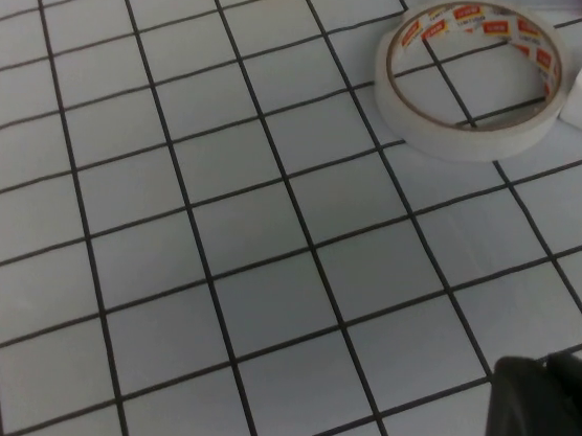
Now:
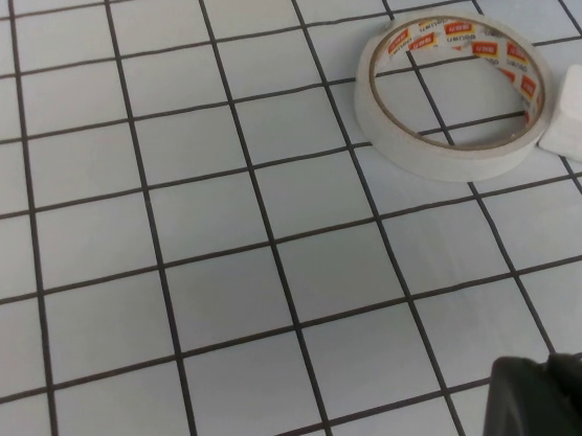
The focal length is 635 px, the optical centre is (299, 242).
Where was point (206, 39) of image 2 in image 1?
[233, 57]
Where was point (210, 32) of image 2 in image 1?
[236, 51]
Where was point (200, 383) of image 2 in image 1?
[255, 385]
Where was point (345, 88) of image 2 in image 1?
[369, 89]
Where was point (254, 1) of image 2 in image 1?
[276, 15]
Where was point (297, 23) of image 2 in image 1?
[318, 32]
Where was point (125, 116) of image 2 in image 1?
[163, 140]
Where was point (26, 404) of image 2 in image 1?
[99, 415]
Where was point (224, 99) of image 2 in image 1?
[254, 114]
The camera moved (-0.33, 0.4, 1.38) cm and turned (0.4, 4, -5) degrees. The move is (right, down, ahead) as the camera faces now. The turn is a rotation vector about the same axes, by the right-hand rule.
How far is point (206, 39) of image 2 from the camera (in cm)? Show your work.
Match in image 1: (233, 57)
Lens distortion: small
With the camera's turn undone = (233, 57) rotated by (-0.4, -4, 5) degrees = (204, 53)
Parallax in y = 53 - 39 = 14 px
Pixels from centre = 53 - 242 = -189 px
Depth = (focal length × move down - pixels from centre × move ahead) / parallax = (635 × 0.4 - (-189) × 1.38) / 14 = (254 - (-260.82)) / 14 = 514.82 / 14 = 36.8 cm
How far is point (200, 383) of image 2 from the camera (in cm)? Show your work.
Match in image 1: (255, 385)
Lens distortion: small
With the camera's turn undone = (255, 385) rotated by (-0.4, -4, 5) degrees = (197, 384)
Parallax in x = 197 - 200 = -3 px, too small to triangulate
Estimated depth ≈ 26.6 cm
